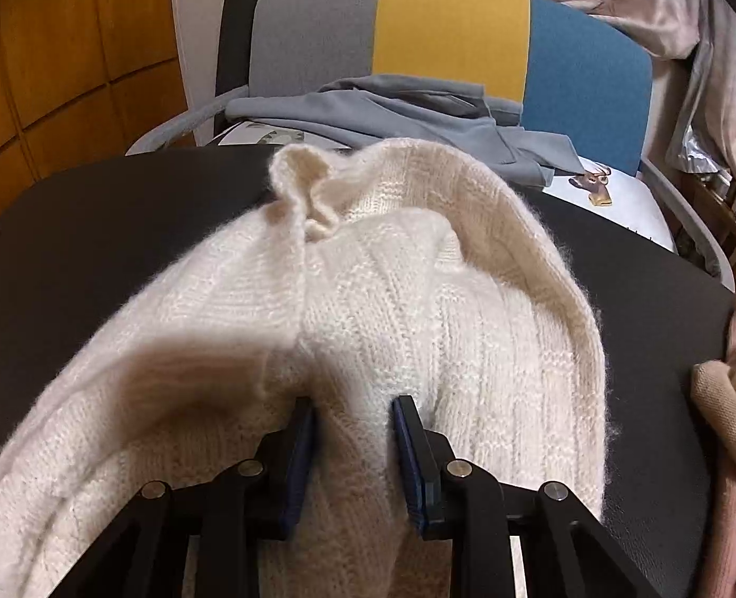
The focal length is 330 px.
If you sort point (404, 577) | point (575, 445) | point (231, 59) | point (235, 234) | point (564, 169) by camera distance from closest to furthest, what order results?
point (404, 577) < point (575, 445) < point (235, 234) < point (564, 169) < point (231, 59)

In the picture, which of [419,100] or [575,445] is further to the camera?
[419,100]

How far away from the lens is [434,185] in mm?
162

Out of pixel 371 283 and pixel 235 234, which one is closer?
pixel 371 283

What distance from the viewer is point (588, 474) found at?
94mm

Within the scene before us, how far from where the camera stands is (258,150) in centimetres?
34.9

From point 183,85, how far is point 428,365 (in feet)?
5.227

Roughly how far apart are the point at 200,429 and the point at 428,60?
33.50 inches

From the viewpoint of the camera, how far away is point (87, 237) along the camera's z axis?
9.92 inches

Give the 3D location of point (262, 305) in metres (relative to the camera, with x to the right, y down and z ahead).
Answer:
(-0.038, 0.002, 0.113)

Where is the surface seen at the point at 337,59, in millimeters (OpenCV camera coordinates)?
(-71, -632, 681)

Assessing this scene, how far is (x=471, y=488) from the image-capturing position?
0.207 ft

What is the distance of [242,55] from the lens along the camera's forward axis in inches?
29.86

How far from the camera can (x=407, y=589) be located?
7.0cm

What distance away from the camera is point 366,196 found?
0.497ft

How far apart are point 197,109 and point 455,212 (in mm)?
810

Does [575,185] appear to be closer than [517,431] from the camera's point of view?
No

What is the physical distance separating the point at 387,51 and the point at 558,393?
33.16 inches

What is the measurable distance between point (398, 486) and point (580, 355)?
0.104 meters

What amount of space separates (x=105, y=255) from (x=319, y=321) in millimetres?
262

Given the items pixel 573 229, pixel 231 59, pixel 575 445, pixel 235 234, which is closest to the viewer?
pixel 575 445

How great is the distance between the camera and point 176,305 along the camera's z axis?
111mm

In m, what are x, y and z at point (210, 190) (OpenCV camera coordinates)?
(-0.158, -0.113, 0.290)
